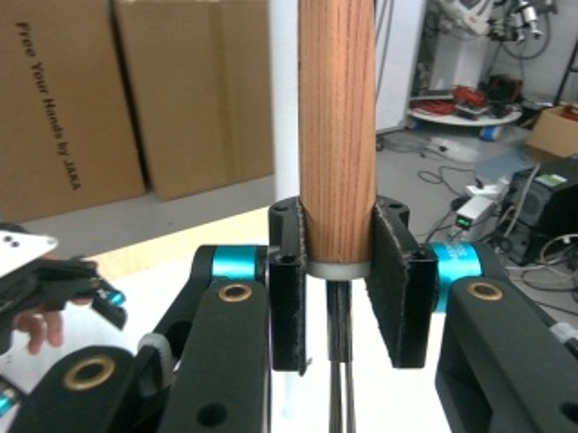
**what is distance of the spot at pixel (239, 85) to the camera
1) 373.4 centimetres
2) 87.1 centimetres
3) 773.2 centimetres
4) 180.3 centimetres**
4

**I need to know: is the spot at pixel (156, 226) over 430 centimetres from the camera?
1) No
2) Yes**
1

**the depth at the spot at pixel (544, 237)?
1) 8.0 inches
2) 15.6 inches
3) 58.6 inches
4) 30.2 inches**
3

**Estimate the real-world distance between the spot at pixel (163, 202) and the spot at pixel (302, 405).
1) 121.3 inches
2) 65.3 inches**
2

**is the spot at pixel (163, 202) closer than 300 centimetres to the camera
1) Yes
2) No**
1

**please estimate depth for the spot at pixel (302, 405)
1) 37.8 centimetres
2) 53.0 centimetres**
1

